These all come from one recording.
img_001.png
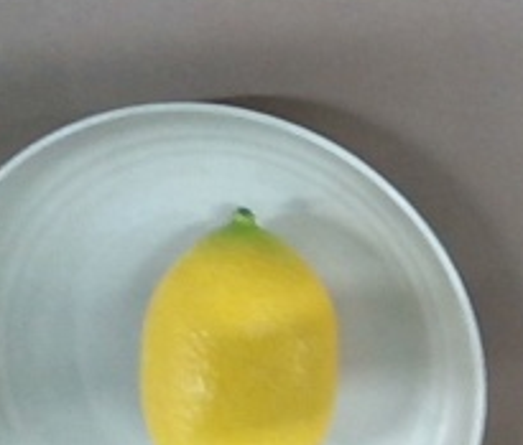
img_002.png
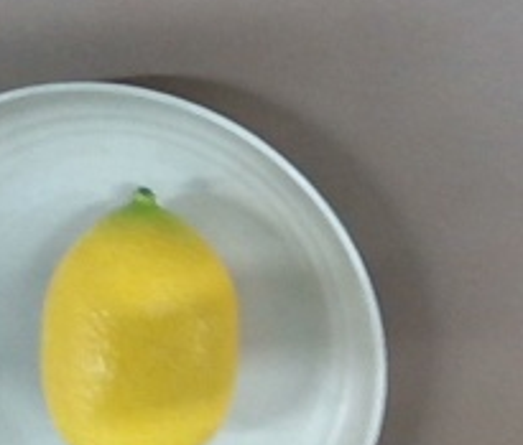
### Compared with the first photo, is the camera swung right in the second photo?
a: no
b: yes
b

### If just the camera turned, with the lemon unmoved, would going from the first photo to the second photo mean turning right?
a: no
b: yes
b

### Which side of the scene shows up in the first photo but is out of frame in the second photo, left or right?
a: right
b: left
b

